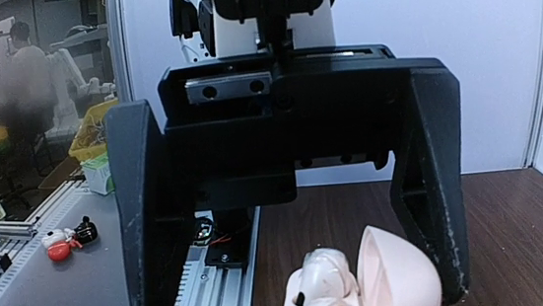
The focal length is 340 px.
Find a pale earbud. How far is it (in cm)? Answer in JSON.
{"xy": [326, 276], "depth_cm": 8.3}
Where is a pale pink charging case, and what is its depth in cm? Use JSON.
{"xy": [398, 301], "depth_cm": 6.5}
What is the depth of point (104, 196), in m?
0.680
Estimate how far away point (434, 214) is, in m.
0.096
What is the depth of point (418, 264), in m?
0.076
